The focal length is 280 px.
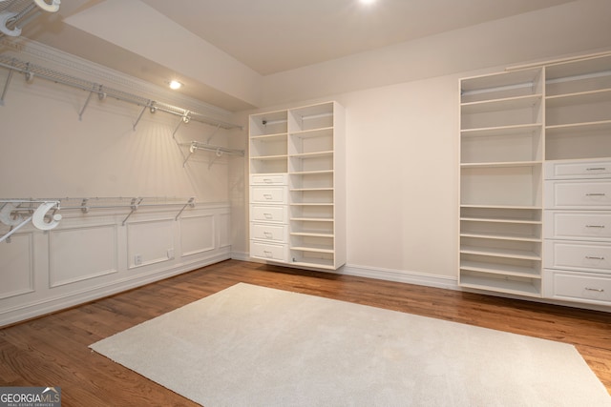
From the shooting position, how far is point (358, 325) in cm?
229

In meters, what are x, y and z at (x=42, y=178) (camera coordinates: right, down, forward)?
(-2.38, -0.22, 2.52)

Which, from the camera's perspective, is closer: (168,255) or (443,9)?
(443,9)

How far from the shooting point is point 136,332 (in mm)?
2193

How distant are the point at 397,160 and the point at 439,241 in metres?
1.10

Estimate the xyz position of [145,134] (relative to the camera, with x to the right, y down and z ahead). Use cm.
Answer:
(-195, -84, 340)

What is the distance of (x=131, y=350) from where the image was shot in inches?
76.2

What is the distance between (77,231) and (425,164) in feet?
12.5

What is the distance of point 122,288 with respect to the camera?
10.3 ft

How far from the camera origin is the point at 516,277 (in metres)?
2.96

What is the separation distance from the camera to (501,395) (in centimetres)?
149

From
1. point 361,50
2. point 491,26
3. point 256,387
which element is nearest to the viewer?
point 256,387

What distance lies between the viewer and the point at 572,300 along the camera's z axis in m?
2.44

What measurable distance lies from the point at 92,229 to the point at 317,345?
2559mm

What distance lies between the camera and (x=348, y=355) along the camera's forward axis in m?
1.87

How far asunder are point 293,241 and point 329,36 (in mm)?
2554

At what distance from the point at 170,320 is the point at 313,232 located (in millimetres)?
2133

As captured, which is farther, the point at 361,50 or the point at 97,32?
the point at 361,50

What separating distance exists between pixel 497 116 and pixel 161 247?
13.9 ft

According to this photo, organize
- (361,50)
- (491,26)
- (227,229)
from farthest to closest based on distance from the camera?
(227,229)
(361,50)
(491,26)

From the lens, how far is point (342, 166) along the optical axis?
12.2 ft

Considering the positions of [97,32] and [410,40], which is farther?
[410,40]

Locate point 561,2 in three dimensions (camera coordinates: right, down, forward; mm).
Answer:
(2293, -1802, 2494)
